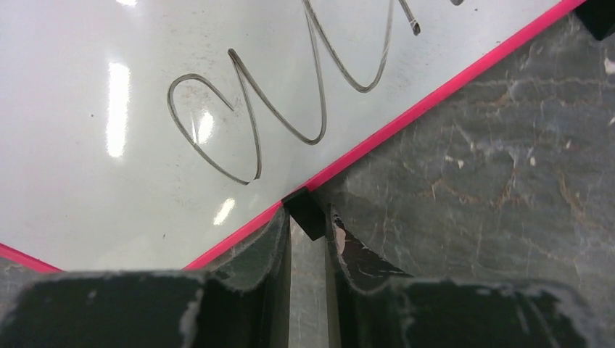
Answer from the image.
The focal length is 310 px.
As far as I can tell, the tabletop at x=508, y=181 is 14.7 cm from the camera.
The photo places the black clip at x=301, y=205 at a depth of 15.7 cm.
The whiteboard at x=145, y=109 lies at a distance from the tabletop at x=508, y=181 of about 17.9 cm.
When the point at x=162, y=296 and the whiteboard at x=145, y=109 are compared by distance to the camera, the closer is the point at x=162, y=296.
Taking depth into account, the point at x=162, y=296 and the black clip at x=301, y=205 are 12.5 cm apart.
The point at x=125, y=141 and the point at x=402, y=238 are 15.1 cm apart.
In this photo, of the point at x=539, y=125 and the point at x=246, y=270, the more distant one is the point at x=539, y=125.
The Euclidean distance from the point at x=474, y=126 to the point at x=246, y=270 measures 12.9 cm.
